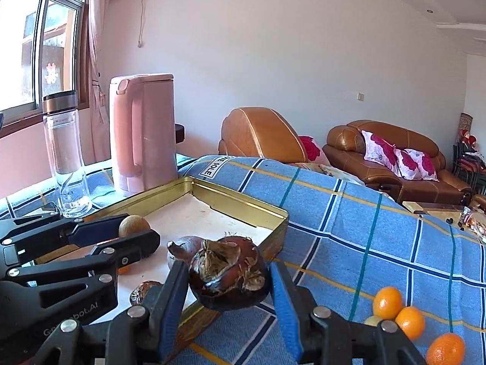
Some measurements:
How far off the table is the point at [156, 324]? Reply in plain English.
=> The point at [156, 324] is 12.8 cm above the table.
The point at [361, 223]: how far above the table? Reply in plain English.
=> Relative to the table, the height of the point at [361, 223] is 3.2 cm.
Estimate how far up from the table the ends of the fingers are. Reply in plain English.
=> The tool tip's height over the table is 10.6 cm.
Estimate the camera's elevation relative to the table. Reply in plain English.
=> The camera is 20.1 cm above the table.
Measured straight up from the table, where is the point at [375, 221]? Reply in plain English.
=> Relative to the table, the height of the point at [375, 221] is 4.0 cm.
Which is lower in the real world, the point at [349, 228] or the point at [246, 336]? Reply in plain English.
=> Of the point at [349, 228] and the point at [246, 336], the point at [246, 336] is lower.
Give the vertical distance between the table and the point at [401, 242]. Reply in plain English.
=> Relative to the table, the height of the point at [401, 242] is 3.0 cm.
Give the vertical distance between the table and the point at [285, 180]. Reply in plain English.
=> Relative to the table, the height of the point at [285, 180] is 4.9 cm.
